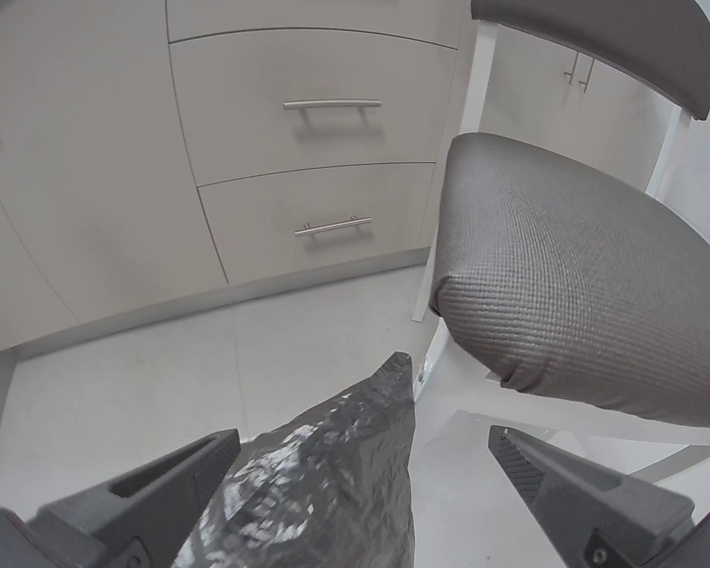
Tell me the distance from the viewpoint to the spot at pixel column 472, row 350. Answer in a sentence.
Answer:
As far as I can tell, the spot at pixel column 472, row 350 is 7.8 cm from the camera.
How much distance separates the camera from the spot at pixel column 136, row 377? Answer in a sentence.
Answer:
From the viewpoint of this photo, the spot at pixel column 136, row 377 is 47.0 cm away.
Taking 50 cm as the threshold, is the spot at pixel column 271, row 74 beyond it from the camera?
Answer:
No.
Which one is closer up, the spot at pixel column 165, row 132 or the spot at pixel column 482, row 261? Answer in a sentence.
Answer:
Checking the spot at pixel column 165, row 132 against the spot at pixel column 482, row 261, the one with less depth is the spot at pixel column 482, row 261.
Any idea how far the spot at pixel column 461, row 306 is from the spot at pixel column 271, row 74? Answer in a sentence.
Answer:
Measured point to point, the spot at pixel column 461, row 306 and the spot at pixel column 271, row 74 are 41.8 cm apart.
